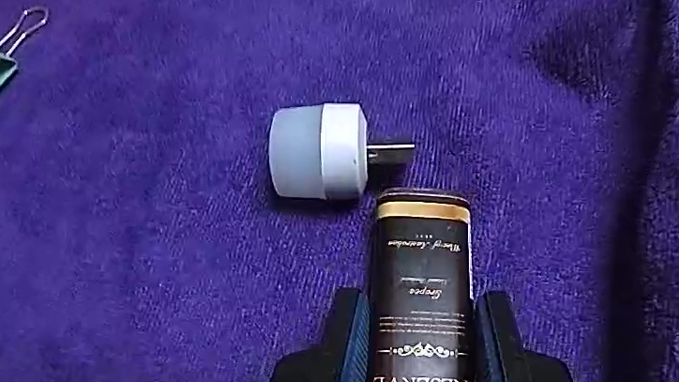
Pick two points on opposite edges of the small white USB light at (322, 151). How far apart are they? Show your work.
Physical size ≈ 3.5 cm
Edges: (269, 151), (413, 151)
Apparent size = 413 - 269 = 144 px
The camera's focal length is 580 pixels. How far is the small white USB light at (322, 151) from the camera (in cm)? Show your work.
Depth = focal length * physical size / apparent size = 580 * 3.5 / 144 = 14.1 cm
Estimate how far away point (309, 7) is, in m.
0.187
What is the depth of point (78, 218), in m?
0.146
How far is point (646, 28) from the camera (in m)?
0.151
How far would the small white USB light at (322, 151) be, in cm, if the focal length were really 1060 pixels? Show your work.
Depth = focal length * physical size / apparent size = 1060 * 3.5 / 144 = 25.8 cm
